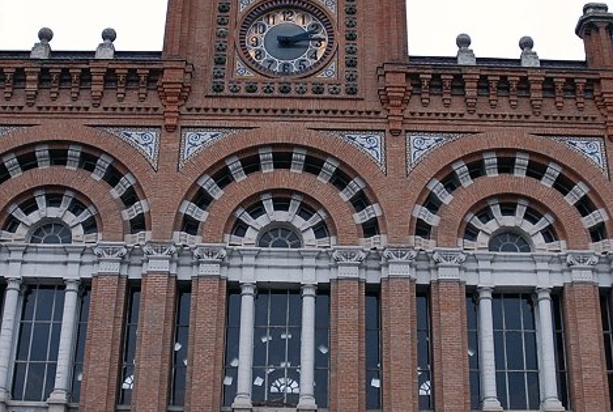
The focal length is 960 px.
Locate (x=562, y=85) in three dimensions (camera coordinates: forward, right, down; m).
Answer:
(26.26, 7.03, -3.29)

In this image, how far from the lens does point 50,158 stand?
1023 inches

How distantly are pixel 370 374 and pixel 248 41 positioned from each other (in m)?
10.1

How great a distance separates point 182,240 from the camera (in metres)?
24.6

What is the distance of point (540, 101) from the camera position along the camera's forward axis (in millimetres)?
26142

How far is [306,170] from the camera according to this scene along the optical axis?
25.8 meters

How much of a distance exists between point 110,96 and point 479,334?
463 inches

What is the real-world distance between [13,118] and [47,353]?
652 centimetres

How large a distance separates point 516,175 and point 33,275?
42.7 ft

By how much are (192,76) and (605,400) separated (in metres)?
13.7

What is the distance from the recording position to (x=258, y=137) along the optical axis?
25668 millimetres

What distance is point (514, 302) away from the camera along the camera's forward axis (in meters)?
24.9

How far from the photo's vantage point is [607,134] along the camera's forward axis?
2591 centimetres

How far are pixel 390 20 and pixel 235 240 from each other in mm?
7731

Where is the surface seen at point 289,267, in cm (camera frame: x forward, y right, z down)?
(2467, -44, 159)

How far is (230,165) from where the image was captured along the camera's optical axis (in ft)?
84.2

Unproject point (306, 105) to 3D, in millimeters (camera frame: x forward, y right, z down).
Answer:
(26077, 3, -2727)

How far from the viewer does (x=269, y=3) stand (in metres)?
27.8
